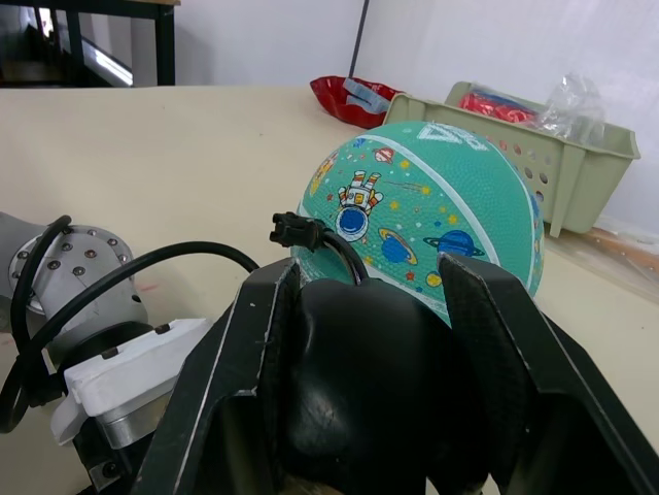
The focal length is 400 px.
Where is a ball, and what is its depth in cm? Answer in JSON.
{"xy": [410, 191], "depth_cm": 21.6}
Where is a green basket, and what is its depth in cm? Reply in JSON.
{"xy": [573, 177], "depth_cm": 45.2}
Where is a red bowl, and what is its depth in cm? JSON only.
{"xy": [327, 88], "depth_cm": 78.1}
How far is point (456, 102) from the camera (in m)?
0.693
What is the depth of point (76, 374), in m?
0.142
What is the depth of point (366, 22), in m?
0.947
